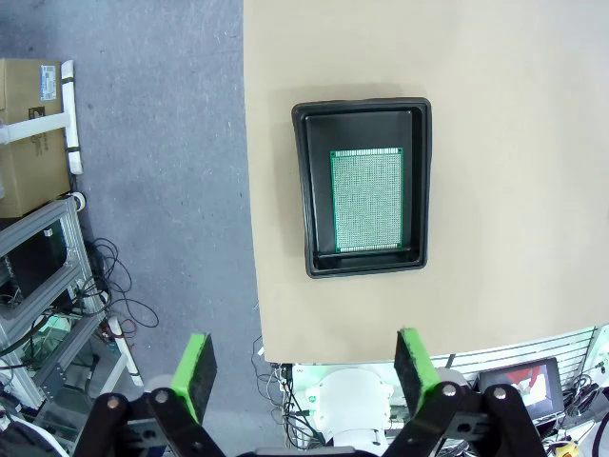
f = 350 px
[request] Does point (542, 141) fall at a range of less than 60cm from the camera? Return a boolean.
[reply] true
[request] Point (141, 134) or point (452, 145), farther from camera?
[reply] point (141, 134)
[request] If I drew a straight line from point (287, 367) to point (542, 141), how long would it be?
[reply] around 61cm
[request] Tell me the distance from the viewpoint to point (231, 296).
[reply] around 146cm
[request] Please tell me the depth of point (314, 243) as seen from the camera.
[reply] around 38cm
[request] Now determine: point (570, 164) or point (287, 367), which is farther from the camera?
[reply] point (287, 367)
